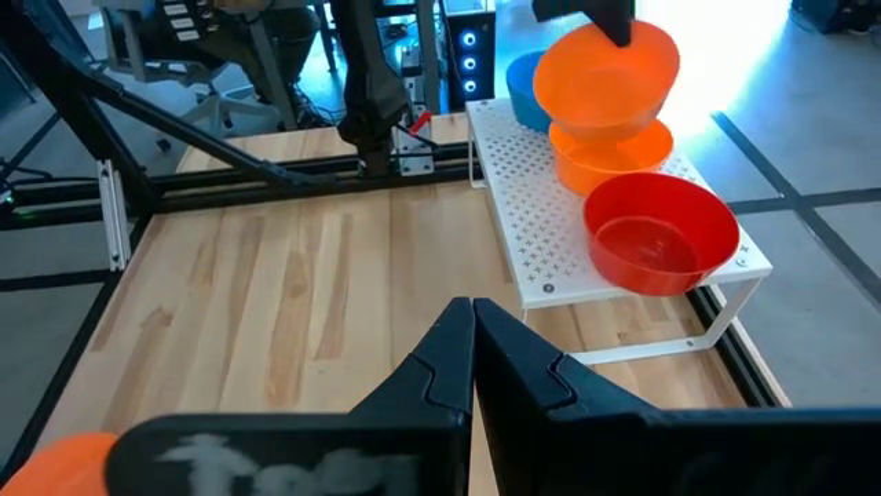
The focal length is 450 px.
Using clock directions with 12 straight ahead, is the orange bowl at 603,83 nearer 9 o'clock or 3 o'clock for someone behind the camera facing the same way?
3 o'clock
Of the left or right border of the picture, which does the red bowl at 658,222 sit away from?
left
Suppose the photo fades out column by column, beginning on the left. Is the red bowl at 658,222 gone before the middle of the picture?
no
